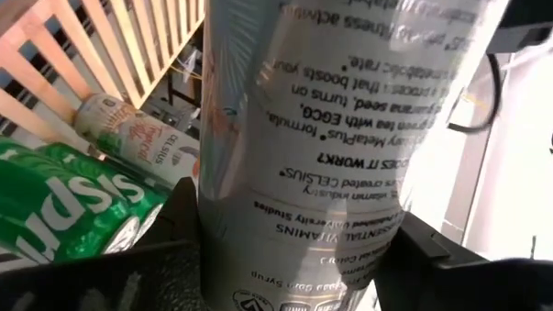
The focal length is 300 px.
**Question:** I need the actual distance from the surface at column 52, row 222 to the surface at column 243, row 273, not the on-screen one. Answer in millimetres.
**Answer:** 185 millimetres

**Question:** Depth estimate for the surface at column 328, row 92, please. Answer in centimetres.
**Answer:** 5.4 centimetres

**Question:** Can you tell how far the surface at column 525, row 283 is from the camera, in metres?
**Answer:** 0.048 metres

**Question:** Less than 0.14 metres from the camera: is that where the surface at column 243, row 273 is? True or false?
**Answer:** True

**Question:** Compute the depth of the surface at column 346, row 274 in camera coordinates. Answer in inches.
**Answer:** 3.0 inches

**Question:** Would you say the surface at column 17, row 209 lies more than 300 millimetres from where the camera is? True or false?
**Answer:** False

